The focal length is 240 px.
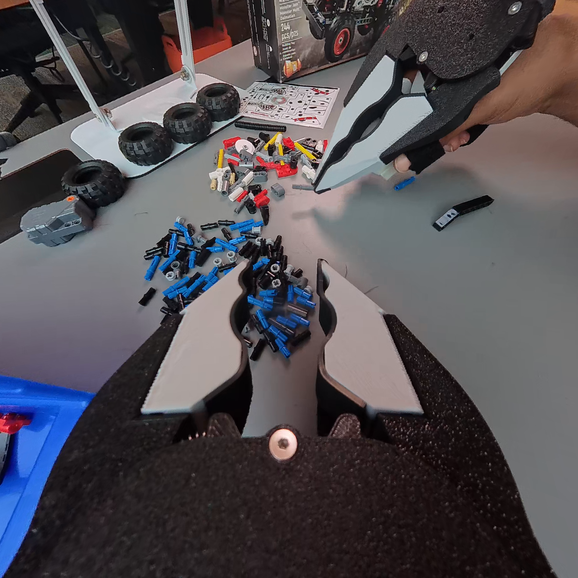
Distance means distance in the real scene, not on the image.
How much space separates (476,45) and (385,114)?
55mm

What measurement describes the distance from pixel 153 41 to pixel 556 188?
7.532 feet

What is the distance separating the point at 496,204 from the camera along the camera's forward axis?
23.1 cm

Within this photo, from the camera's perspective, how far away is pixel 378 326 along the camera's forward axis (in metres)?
0.09

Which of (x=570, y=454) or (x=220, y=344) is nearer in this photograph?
(x=220, y=344)

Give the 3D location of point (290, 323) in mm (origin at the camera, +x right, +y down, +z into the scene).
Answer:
(1, 26, 182)

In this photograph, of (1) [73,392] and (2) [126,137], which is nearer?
(1) [73,392]

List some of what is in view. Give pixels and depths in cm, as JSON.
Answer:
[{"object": "lone blue pin", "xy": [404, 183], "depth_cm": 24.4}, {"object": "blue bin", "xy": [28, 438], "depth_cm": 15.5}, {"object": "grey motor block", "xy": [56, 223], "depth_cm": 22.3}, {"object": "black beam", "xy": [463, 212], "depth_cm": 21.8}]

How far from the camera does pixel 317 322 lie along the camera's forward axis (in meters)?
0.18

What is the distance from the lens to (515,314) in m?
0.18

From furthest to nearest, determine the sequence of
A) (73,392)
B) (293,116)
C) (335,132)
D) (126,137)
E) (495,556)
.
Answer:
1. (293,116)
2. (126,137)
3. (335,132)
4. (73,392)
5. (495,556)

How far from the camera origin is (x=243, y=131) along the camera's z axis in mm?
315

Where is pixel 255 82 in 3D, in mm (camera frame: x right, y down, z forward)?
(-52, -319, 374)

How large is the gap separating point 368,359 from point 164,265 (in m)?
0.20

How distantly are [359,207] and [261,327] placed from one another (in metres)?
0.15

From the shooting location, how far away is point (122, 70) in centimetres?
120.6

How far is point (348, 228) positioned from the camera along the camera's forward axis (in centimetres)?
22.8

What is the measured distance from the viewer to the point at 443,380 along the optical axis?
7.0cm
